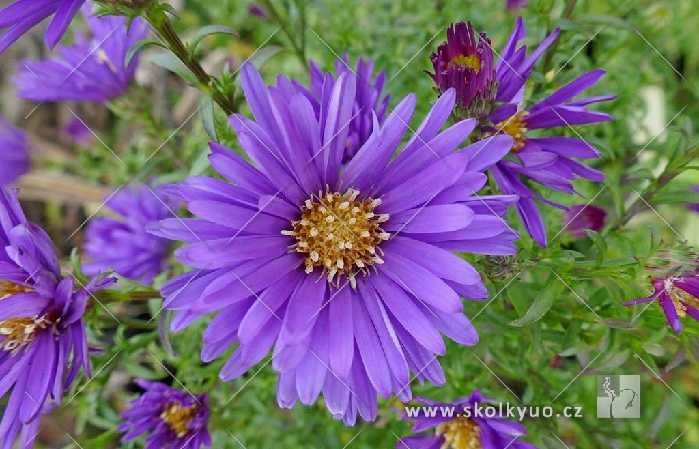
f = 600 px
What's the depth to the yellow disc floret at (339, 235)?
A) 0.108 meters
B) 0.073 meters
B
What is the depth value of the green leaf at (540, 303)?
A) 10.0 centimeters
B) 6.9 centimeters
B
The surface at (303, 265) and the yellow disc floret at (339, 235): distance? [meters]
0.006 meters
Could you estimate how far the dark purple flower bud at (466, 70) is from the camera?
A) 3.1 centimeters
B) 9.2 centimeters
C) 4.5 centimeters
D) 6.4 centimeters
D
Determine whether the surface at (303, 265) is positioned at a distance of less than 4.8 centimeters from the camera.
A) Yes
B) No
B
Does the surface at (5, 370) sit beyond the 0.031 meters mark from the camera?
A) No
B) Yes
B
